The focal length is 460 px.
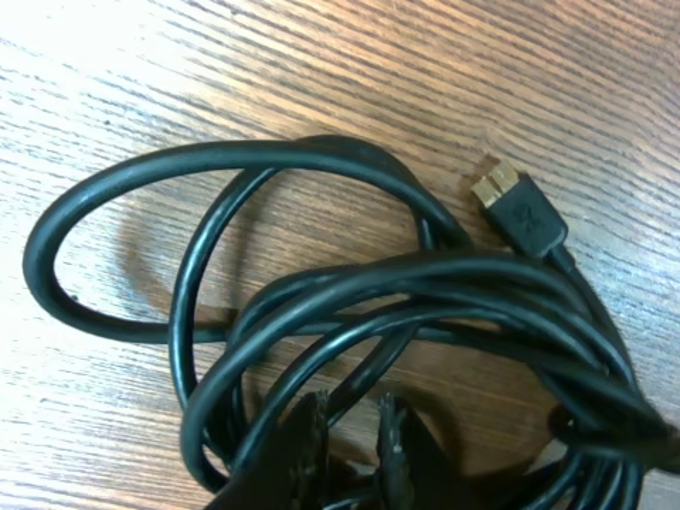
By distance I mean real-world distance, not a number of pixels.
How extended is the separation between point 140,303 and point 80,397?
3.6 cm

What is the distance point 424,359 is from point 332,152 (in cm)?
7.2

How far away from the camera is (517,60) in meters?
0.115

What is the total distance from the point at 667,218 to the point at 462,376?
3.07 inches

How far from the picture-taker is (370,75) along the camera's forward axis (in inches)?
4.50

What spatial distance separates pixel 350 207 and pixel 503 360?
7.0 centimetres

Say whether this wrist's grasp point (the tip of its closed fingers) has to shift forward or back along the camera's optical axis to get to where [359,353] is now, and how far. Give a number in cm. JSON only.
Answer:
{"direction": "forward", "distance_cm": 4.1}

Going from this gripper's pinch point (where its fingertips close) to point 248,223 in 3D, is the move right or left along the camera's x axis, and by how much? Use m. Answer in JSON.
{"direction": "left", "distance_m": 0.028}

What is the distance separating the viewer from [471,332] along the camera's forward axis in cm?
12.3

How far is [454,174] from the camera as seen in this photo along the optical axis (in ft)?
0.406

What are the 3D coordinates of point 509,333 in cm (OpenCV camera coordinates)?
(4.8, 2.2, 12.7)

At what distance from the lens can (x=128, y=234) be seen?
0.123 m

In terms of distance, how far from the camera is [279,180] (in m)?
0.121

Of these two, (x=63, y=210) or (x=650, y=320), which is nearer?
(x=63, y=210)

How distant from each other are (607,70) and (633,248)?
53 millimetres

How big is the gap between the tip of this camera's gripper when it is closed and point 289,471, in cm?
2.9

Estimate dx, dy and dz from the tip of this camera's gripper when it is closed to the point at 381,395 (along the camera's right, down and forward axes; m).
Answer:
(0.010, 0.010, 0.049)

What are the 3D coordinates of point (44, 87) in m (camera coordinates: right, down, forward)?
(-0.069, -0.039, 0.110)

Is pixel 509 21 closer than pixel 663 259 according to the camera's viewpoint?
Yes

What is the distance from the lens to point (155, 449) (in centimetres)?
14.4

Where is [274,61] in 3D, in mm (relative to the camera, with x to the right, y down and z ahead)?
(-16, -47, 112)

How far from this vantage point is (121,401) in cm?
13.8

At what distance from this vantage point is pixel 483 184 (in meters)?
0.121

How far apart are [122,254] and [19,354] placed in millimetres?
43
